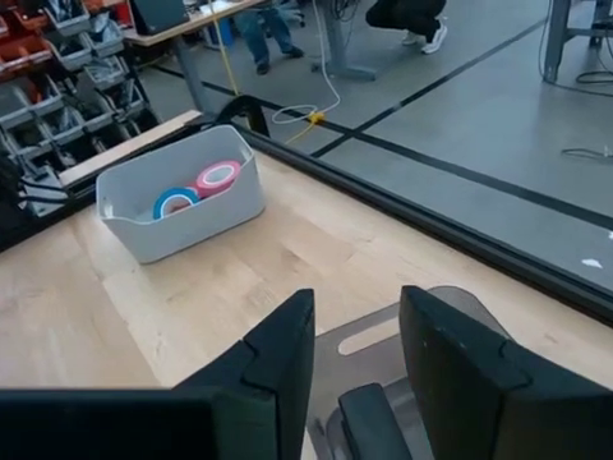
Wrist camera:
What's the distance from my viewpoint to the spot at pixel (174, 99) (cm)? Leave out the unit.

344.6

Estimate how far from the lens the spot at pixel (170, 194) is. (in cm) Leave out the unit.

53.4

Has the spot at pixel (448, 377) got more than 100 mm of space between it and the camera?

No

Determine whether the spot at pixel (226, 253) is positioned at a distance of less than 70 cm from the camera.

Yes

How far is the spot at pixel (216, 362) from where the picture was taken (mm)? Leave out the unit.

66

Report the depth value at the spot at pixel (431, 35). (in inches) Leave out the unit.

124.4

